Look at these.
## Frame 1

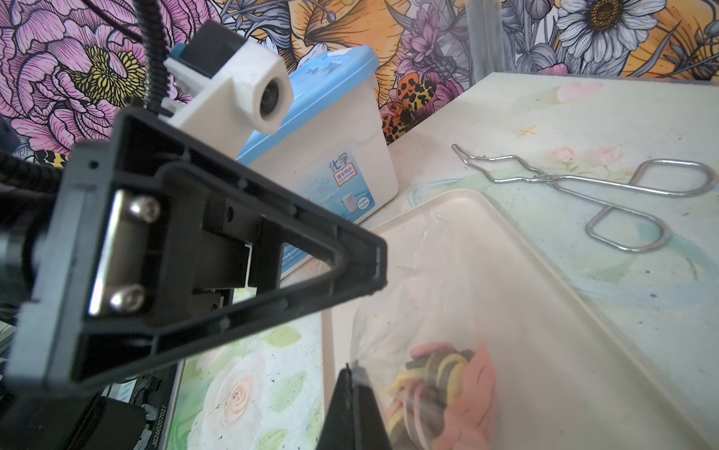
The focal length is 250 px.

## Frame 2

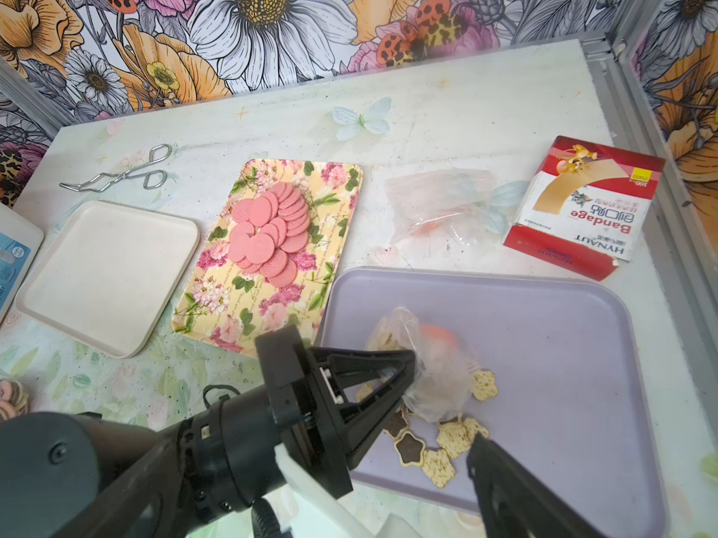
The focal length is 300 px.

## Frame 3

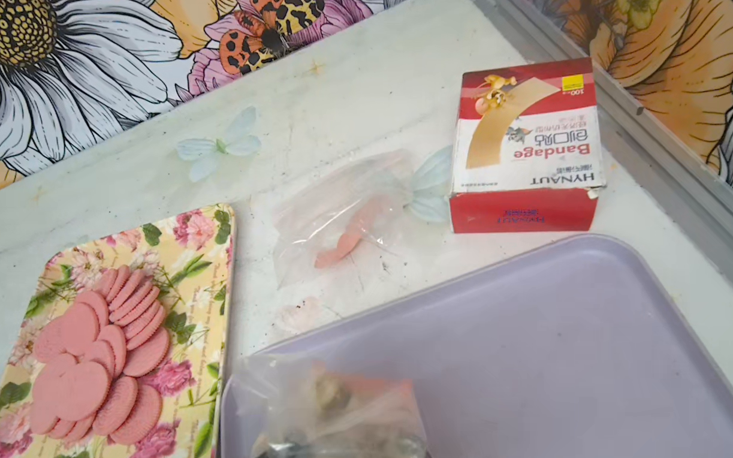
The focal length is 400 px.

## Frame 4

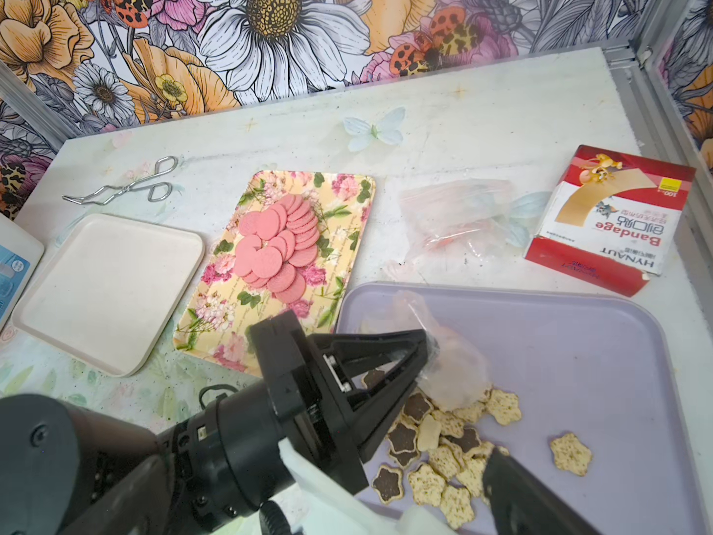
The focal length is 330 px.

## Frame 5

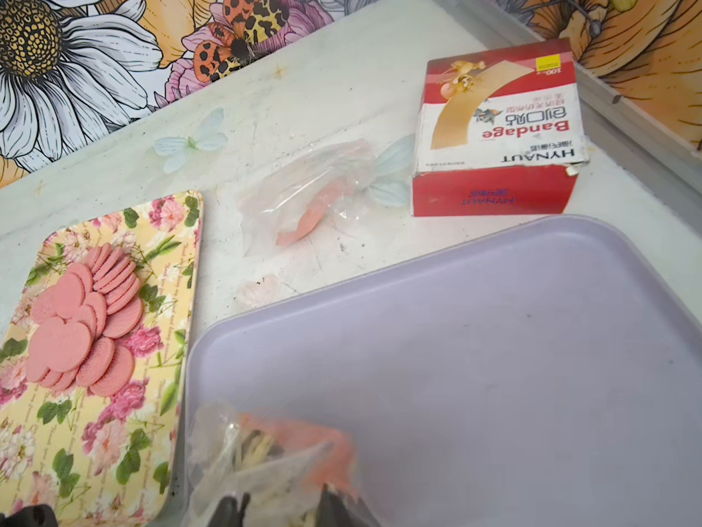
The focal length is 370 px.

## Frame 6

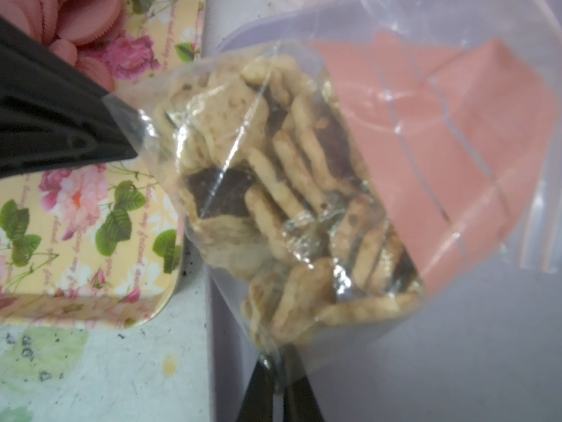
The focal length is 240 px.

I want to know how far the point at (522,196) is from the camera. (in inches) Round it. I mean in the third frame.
11 inches
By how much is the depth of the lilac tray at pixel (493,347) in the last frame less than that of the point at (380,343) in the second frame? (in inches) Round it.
6 inches
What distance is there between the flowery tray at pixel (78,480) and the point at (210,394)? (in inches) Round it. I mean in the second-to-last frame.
5 inches
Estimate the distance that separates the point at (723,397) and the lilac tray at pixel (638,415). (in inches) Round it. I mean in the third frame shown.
2 inches
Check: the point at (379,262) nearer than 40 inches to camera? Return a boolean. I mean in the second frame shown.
true
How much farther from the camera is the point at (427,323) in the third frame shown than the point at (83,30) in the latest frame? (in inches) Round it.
6 inches
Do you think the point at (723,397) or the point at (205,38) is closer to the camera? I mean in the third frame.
the point at (723,397)
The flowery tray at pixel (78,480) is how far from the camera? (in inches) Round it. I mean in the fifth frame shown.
9 inches
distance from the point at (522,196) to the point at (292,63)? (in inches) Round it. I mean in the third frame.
15 inches
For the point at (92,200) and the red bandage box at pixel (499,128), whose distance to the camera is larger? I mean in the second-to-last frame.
the point at (92,200)
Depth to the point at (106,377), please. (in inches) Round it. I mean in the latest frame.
4 inches
